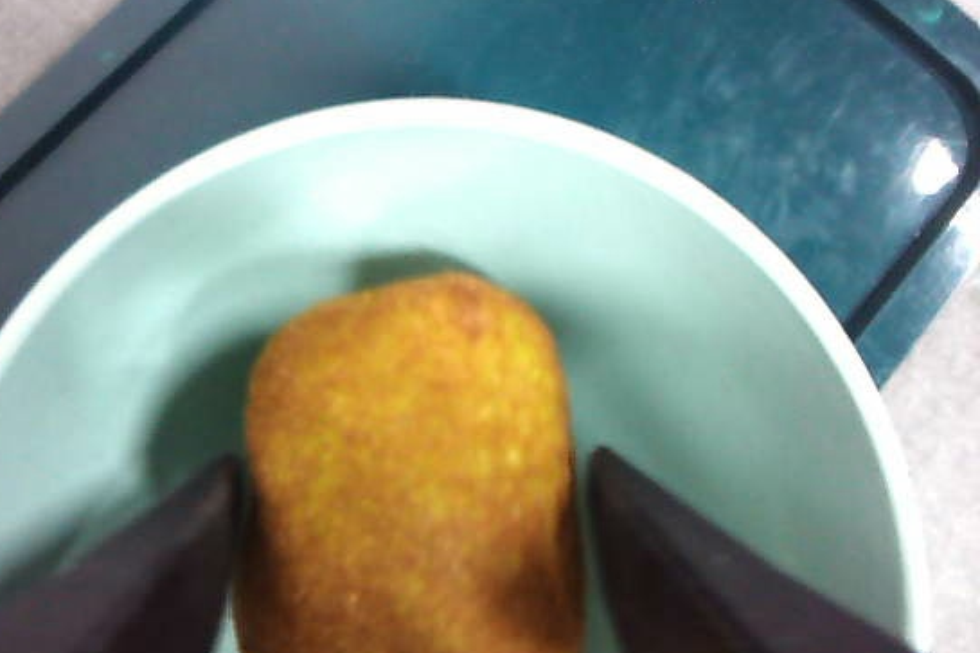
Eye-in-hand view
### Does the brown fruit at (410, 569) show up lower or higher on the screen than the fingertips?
Lower

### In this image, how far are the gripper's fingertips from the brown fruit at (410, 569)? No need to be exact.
0.02 m

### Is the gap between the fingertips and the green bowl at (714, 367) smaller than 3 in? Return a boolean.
True

